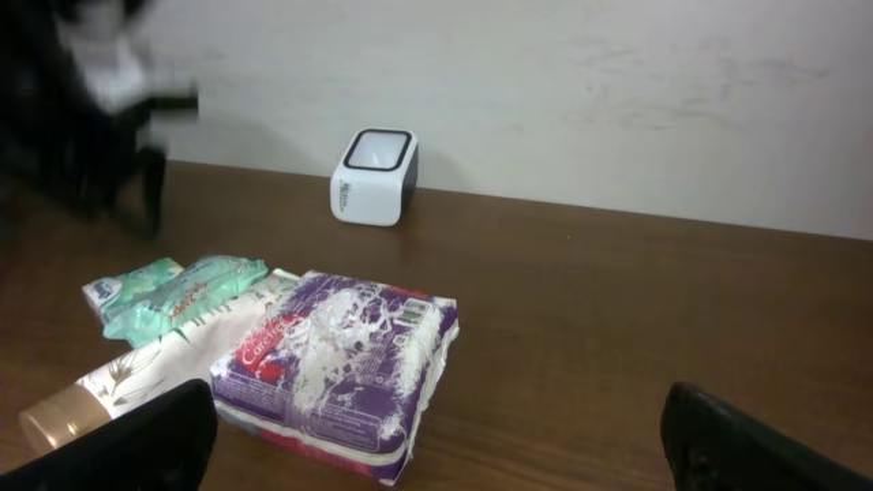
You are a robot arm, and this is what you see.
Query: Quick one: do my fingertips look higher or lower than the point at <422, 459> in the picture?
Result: Higher
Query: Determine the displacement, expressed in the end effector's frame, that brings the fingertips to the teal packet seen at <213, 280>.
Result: Left 18.1 cm, down 10.6 cm, forward 24.3 cm
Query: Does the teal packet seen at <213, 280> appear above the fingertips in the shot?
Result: Yes
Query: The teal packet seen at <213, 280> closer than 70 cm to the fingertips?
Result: Yes
